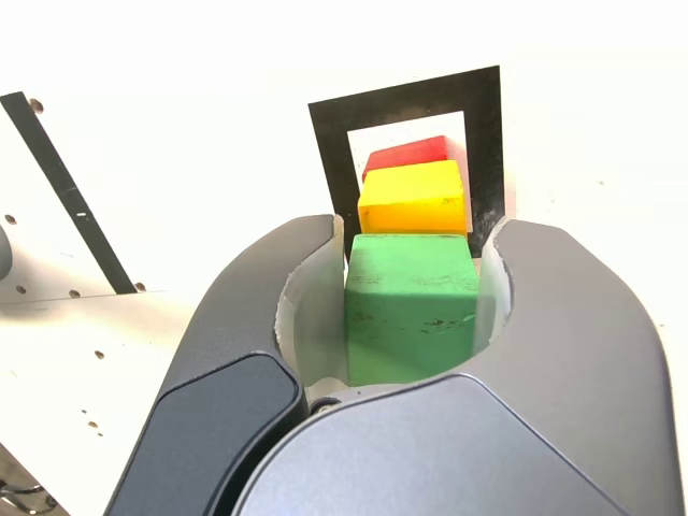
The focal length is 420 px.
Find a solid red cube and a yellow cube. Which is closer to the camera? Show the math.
Solid red cube: at (433, 149), depth ≈ 20.9 cm
Yellow cube: at (412, 198), depth ≈ 15.8 cm
Depths: 15.8 < 20.9
Closer to the camera: yellow cube
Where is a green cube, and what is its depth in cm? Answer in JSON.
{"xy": [412, 284], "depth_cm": 12.3}
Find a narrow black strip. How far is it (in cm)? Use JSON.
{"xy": [109, 258], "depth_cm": 30.9}
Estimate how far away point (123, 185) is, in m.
0.273
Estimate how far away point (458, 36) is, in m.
0.196
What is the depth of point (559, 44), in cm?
19.1
